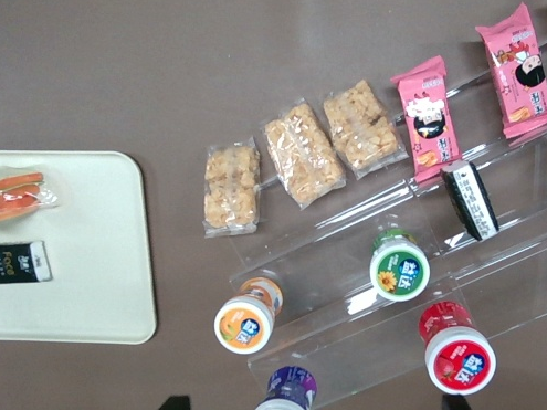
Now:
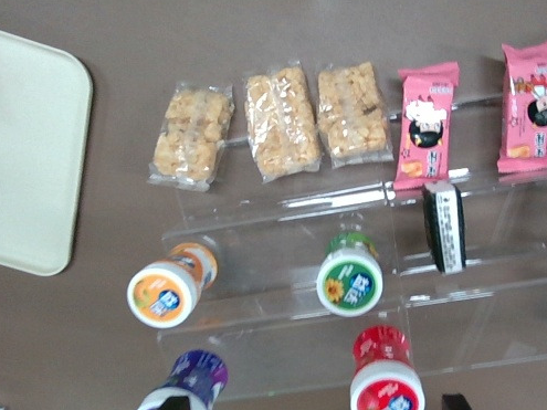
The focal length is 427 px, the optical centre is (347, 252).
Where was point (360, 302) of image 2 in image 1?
[413, 284]
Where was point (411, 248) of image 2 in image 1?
[448, 230]
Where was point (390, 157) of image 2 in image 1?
[405, 155]
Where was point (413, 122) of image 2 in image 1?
[416, 118]
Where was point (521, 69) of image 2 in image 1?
[498, 42]
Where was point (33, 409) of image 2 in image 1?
out of view
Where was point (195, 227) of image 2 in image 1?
[253, 264]
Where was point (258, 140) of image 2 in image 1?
[287, 175]
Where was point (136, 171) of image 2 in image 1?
[193, 233]
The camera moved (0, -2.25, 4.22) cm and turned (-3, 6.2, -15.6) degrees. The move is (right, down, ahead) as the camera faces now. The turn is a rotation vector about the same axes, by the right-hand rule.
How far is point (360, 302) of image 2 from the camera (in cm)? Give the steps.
In image 1: (413, 284)
Lens distortion: small
Without the rotation = (413, 284) rotated by (3, -6.2, 15.6) degrees = (359, 272)
Disparity in y = 272 − 302 = -30 px
Pixels from centre = 272 − 252 = 20 px
Depth = (focal length × move down − pixels from centre × move ahead) ÷ disparity = (427 × (-2.25) − 20 × 4.22) ÷ (-30) = (-960.75 − 84.4) ÷ (-30) = -1045.15 ÷ (-30) = 34.8 cm
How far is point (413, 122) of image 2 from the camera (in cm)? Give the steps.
In image 1: (416, 118)
Lens distortion: small
Without the rotation = (416, 118) rotated by (3, -6.2, 15.6) degrees = (407, 113)
Disparity in y = 113 − 122 = -9 px, too small to triangulate
Depth ≈ 41.4 cm
